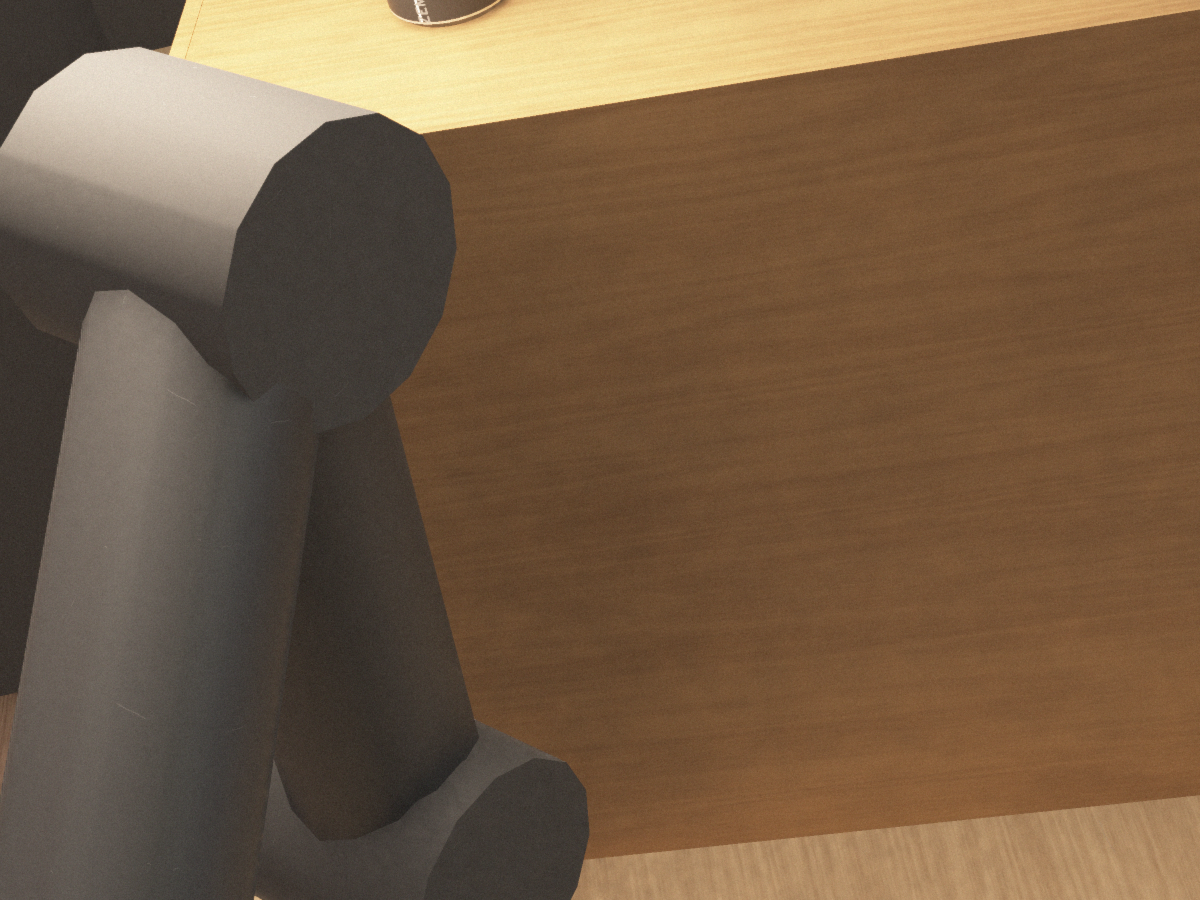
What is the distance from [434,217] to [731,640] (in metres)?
0.336

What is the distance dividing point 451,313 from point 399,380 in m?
0.144

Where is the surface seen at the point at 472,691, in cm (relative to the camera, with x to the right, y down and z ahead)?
(-5.9, 11.2, 103.7)

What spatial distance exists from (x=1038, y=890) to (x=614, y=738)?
211mm

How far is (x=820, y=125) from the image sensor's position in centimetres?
82.3

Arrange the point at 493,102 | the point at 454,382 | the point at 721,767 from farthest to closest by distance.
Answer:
the point at 721,767, the point at 454,382, the point at 493,102

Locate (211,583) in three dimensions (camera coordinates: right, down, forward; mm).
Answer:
(-117, 40, 676)

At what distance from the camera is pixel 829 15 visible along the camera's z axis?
833 millimetres

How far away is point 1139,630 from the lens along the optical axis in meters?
0.996

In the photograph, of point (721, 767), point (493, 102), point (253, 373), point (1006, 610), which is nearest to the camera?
point (253, 373)

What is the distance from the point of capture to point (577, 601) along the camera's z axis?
0.995 m

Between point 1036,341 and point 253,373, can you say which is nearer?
point 253,373

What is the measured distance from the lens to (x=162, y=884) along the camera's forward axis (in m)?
0.651

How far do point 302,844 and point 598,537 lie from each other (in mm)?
187

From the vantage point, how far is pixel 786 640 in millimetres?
1008

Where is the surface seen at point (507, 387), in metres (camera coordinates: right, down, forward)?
(-0.038, -0.025, 0.912)

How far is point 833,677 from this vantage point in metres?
1.023

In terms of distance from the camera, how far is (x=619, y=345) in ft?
2.939

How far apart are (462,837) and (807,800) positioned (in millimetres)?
276

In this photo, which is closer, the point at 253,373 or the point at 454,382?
the point at 253,373

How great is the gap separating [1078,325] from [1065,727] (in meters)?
0.240

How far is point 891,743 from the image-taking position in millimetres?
1052
